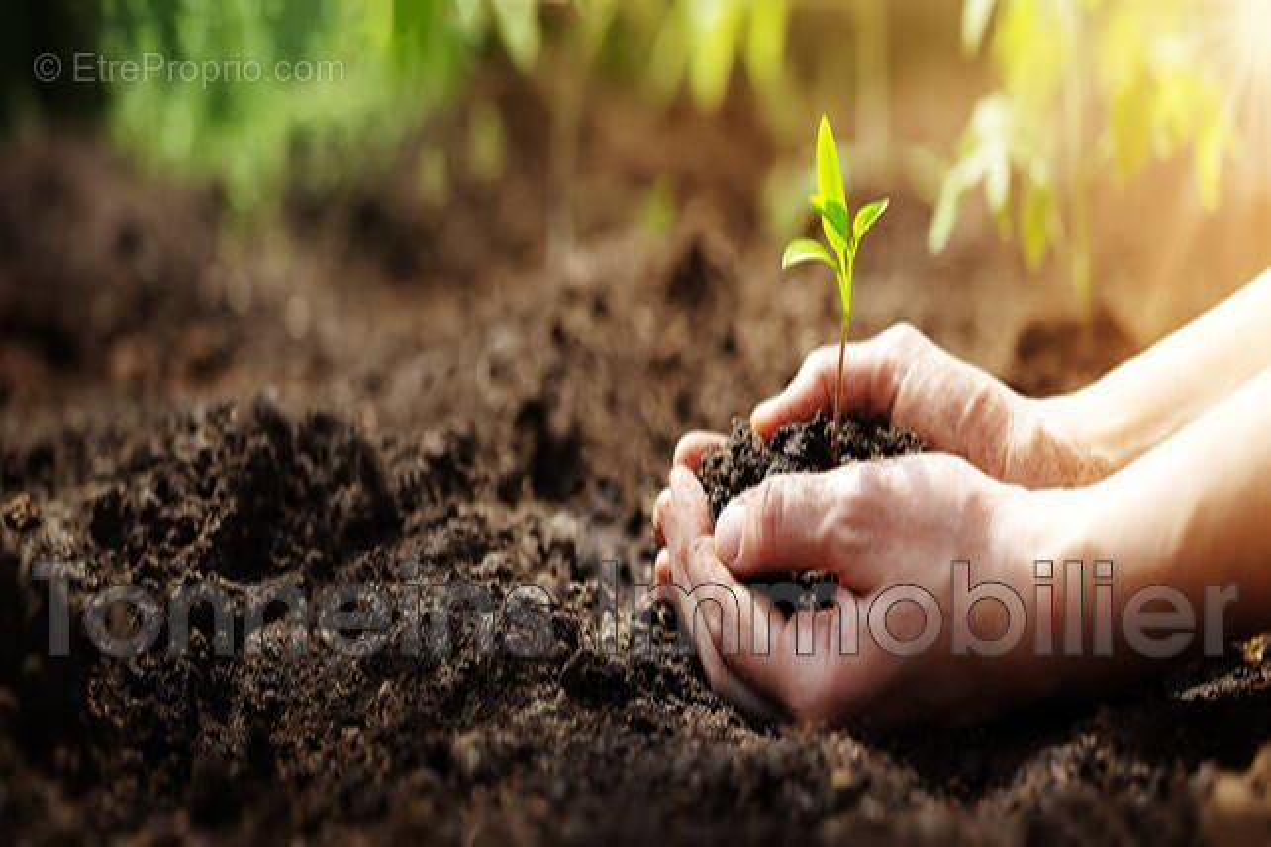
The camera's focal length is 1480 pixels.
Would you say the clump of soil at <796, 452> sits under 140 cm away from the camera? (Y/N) Y
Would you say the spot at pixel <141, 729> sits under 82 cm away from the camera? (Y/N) Y
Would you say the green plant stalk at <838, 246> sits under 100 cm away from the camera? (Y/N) Y
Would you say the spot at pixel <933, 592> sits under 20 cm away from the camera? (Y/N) N
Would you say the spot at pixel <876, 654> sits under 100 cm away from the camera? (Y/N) Y
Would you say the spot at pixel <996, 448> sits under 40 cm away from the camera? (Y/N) N
